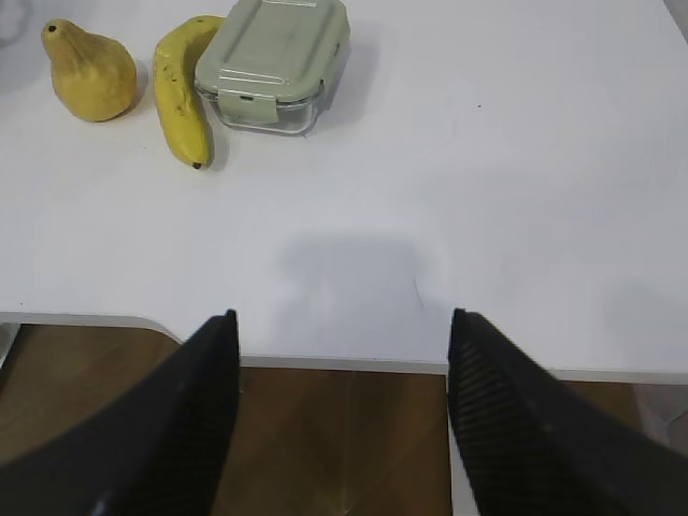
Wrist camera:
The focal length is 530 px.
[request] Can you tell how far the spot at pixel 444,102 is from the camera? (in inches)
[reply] 18.5 inches
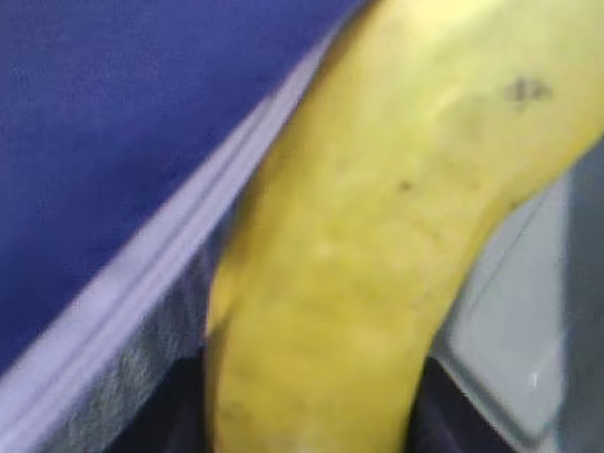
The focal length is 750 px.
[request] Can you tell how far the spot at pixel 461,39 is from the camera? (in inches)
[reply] 3.5 inches
